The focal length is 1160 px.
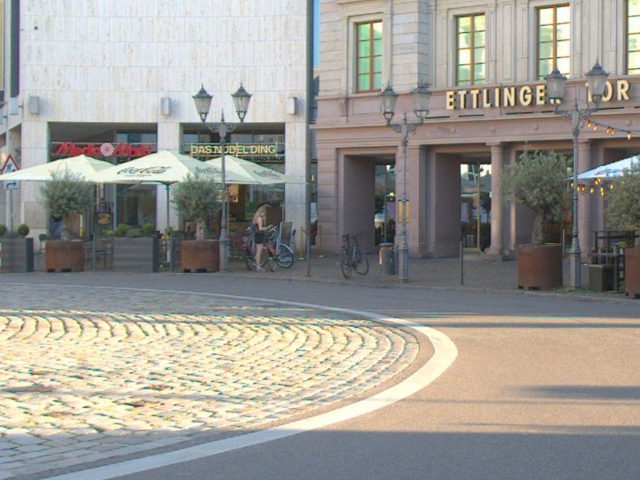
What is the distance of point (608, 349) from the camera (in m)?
12.3

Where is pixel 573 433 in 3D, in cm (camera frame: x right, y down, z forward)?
(171, 125, 772)

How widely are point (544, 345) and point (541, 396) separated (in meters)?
3.47

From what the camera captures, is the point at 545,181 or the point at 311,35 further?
the point at 311,35

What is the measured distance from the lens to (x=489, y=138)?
3351 centimetres

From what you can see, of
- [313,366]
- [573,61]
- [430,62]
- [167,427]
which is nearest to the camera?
[167,427]

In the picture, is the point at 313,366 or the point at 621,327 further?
the point at 621,327

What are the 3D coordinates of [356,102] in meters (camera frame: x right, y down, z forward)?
(1.16, -4.18, 37.08)

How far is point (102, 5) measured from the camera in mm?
40207

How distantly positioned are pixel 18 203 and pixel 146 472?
131 ft

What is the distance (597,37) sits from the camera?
3193 centimetres

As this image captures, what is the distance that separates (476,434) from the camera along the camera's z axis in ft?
25.1

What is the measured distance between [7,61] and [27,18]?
18.2ft

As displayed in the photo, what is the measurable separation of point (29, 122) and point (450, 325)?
27966mm

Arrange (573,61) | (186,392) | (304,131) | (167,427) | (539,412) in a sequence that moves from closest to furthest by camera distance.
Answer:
(167,427), (539,412), (186,392), (573,61), (304,131)

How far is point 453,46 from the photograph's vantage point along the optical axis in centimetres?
3535

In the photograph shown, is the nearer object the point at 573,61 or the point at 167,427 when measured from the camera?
the point at 167,427

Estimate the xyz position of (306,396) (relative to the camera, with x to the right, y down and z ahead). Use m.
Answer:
(-0.10, 1.17, 9.21)

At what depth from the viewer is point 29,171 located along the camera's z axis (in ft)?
132

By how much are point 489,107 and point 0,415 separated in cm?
2663

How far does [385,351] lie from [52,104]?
99.6ft

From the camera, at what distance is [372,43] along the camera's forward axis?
36.9 meters

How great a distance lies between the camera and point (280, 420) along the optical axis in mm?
8196
